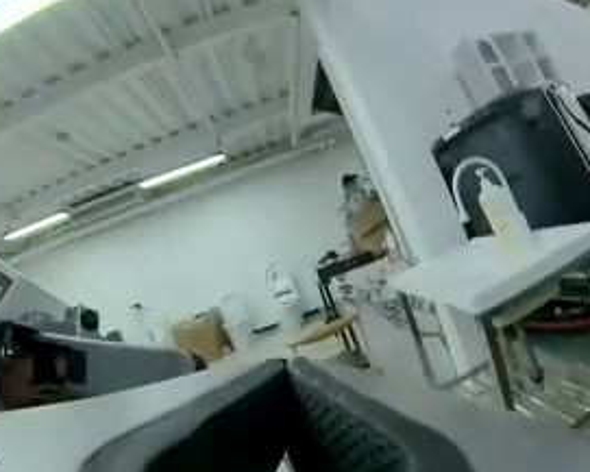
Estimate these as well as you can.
Point [35, 207] vs point [85, 375]: is the first one nearer the camera? no
what depth is point [449, 20] at
Report lengths in metres. Tell me briefly. From where the picture was taken, point [449, 20] is about 2.63 m away.
What is the distance between point [127, 199] and point [85, 375], measured point to point? Report lengths in metres. Tell me briefly. distance from point [127, 199] to point [85, 375] is roughly 5.11 m
From where the camera stands, is point [560, 192] or point [57, 46] closer? Tell me briefly. Of point [560, 192] and point [57, 46], the camera is closer to point [560, 192].
Need depth of point [207, 309] from the camera. Report lengths in metres. Tell me briefly. The distance between the lens and point [207, 309] is 4.91 m.
